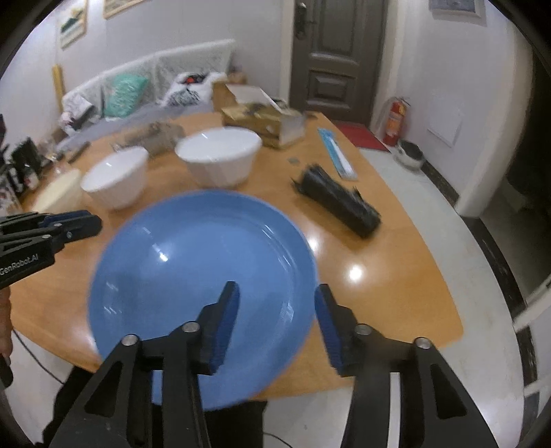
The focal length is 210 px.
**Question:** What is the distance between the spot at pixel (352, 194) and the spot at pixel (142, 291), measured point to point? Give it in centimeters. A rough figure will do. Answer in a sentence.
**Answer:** The Euclidean distance from the spot at pixel (352, 194) to the spot at pixel (142, 291) measures 26 cm.

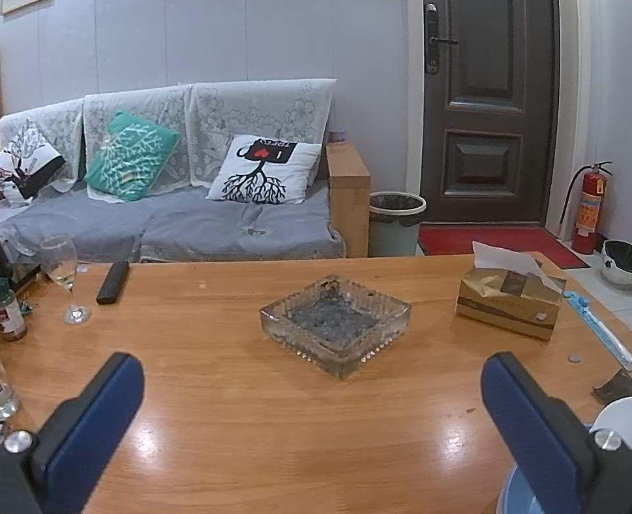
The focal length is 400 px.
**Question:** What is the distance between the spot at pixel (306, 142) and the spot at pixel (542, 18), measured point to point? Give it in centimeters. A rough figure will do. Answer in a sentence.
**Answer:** The Euclidean distance from the spot at pixel (306, 142) to the spot at pixel (542, 18) measures 169 cm.

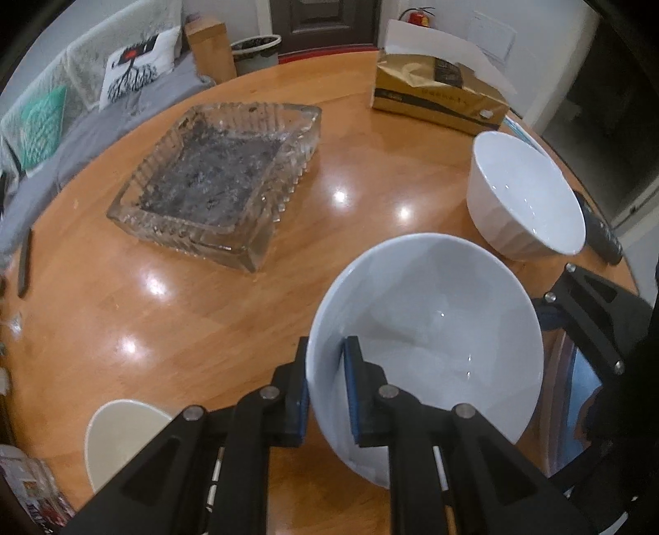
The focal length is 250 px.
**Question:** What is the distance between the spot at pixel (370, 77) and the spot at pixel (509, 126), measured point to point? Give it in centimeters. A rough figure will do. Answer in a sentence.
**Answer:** The Euclidean distance from the spot at pixel (370, 77) to the spot at pixel (509, 126) measures 24 cm.

